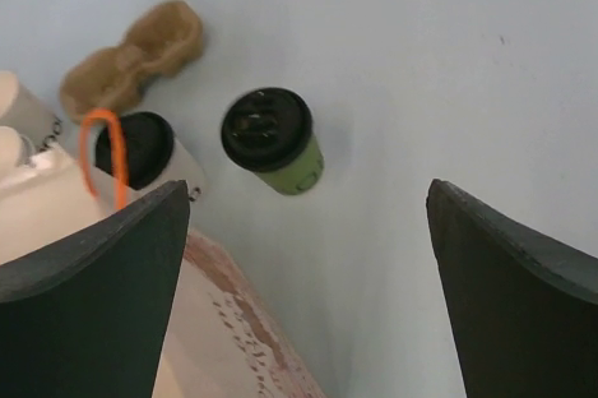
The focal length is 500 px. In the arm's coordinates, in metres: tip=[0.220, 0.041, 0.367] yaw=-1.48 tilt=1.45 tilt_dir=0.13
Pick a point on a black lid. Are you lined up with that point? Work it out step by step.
Black lid: at (267, 128)
Spot straight below the gripper: (421, 344)
Error right in the picture ≈ -0.108 m
Error up in the picture ≈ 0.174 m
Picture right, in the arm's axes = (cos(yaw), sin(yaw)) = (cos(-1.48), sin(-1.48)) = (0.091, -0.996)
Picture up, in the arm's axes = (-sin(yaw), cos(yaw)) = (0.996, 0.091)
Move = error right × picture right + error up × picture up = -0.108 × (0.091, -0.996) + 0.174 × (0.996, 0.091) = (0.163, 0.123) m
Goal = tip + move = (0.220, 0.041) + (0.163, 0.123) = (0.383, 0.164) m
Distance to move = √(0.163² + 0.123²) = 0.204 m
Lined up (within 0.02 m)? 0.204 ≥ 0.02, so no
